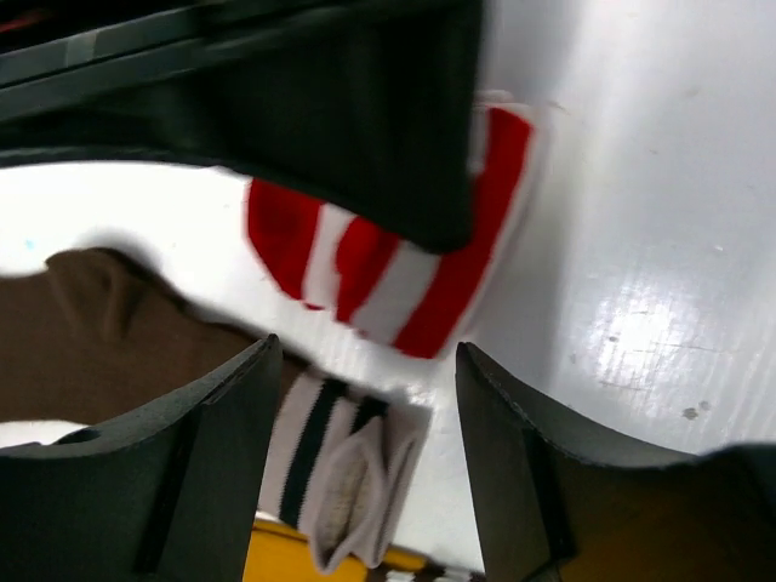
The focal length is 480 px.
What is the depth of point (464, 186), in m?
0.130
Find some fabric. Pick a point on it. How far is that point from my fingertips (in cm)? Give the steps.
Where the fingertips would meet: pixel (367, 350), depth ~ 14.9 cm
Fabric: pixel (343, 449), depth ~ 17.2 cm
Ahead = object depth - fingertip depth = 17.2 - 14.9 = 2.3 cm
Right of the fingertips ~ -1.0 cm
Down from the fingertips ~ 3.9 cm
Straight-line distance = sqrt(ahead**2 + right**2 + down**2) = sqrt(2.3**2 + (-1.0)**2 + 3.9**2) = 4.6 cm
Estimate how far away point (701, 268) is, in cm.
15.2
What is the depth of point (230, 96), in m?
0.096
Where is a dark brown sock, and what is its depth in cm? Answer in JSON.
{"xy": [101, 338], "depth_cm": 22.0}
